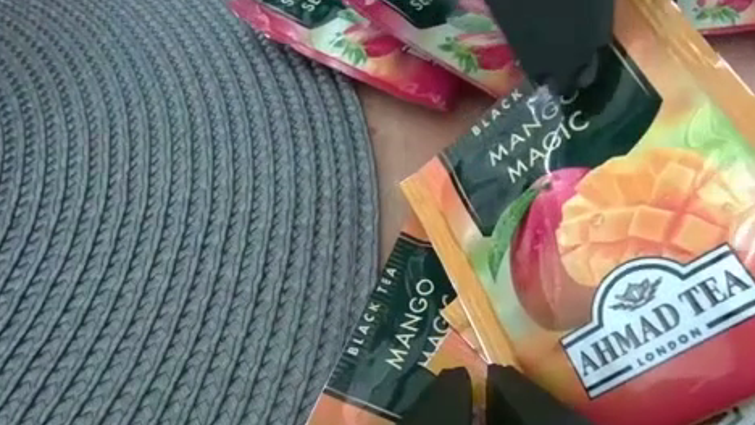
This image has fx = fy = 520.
### For a two-finger grasp, how wide is the logo at x=668, y=304 in metres? Number only.
0.019

### What's the span of the logo at x=668, y=304 along its longest direction in metres? Number only.
0.036

